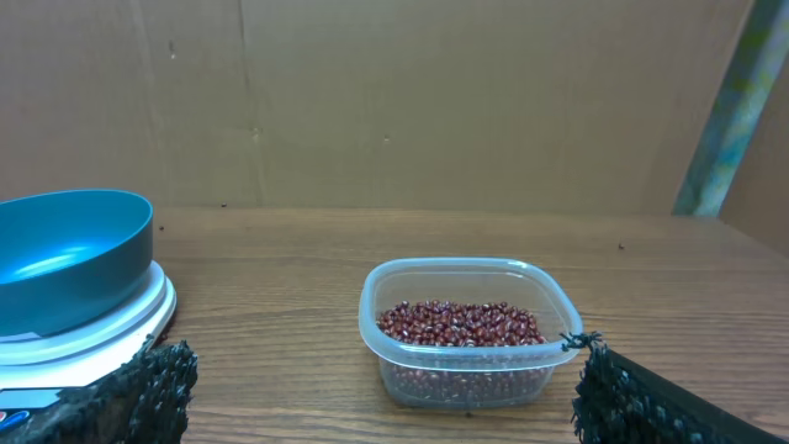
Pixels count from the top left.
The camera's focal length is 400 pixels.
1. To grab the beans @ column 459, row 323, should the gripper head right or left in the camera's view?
right
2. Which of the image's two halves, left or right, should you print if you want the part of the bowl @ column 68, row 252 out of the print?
right
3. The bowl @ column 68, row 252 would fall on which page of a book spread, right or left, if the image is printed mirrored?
right
